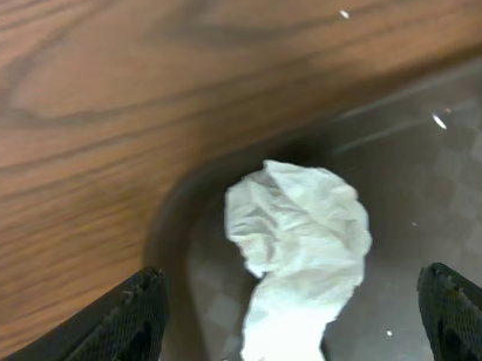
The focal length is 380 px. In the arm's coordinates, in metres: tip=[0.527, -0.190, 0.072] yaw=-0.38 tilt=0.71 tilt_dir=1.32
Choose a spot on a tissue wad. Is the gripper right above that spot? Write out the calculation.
Tissue wad: pixel (296, 216)
Spot straight below the gripper: (300, 274)
Offset right in the picture ≈ -0.002 m
Offset up in the picture ≈ 0.022 m
Picture right, in the arm's axes = (cos(yaw), sin(yaw)) = (cos(-0.38), sin(-0.38)) = (0.929, -0.371)
Picture up, in the arm's axes = (-sin(yaw), cos(yaw)) = (0.371, 0.929)
Move = offset right × picture right + offset up × picture up = -0.002 × (0.929, -0.371) + 0.022 × (0.371, 0.929) = (0.006, 0.021) m
New position = tip + move = (0.527, -0.190) + (0.006, 0.021) = (0.533, -0.169) m
Length of the move = √(0.006² + 0.021²) = 0.022 m
Lined up (within 0.02 m)? 0.022 ≥ 0.02, so no
